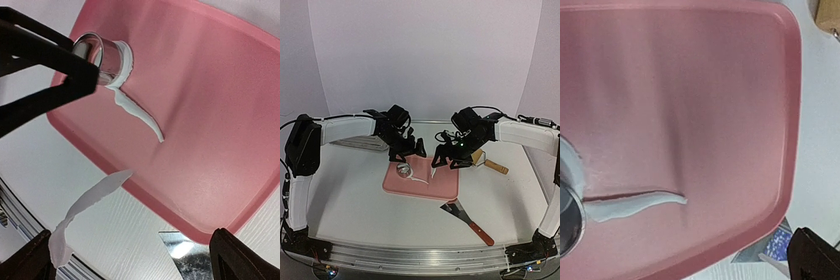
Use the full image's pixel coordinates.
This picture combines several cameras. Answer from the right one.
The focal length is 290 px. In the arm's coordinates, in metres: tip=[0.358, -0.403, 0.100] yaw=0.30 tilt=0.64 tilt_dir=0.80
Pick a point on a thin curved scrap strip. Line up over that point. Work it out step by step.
Thin curved scrap strip: pixel (636, 203)
Going straight down, the gripper lands at: (591, 165)
Offset right in the picture ≈ 0.027 m
Offset up in the picture ≈ -0.034 m
Picture right, in the arm's axes = (cos(yaw), sin(yaw)) = (cos(0.30), sin(0.30)) = (0.955, 0.296)
Picture up, in the arm's axes = (-sin(yaw), cos(yaw)) = (-0.296, 0.955)
Move = offset right · picture right + offset up · picture up = 0.027 · (0.955, 0.296) + (-0.034) · (-0.296, 0.955) = (0.036, -0.024) m
Target = tip + move = (0.358, -0.403) + (0.036, -0.024) = (0.394, -0.427) m
Distance to move = √(0.036² + (-0.024)²) = 0.043 m
Lined up to begin with (within 0.02 m)? 0.043 ≥ 0.02, so no
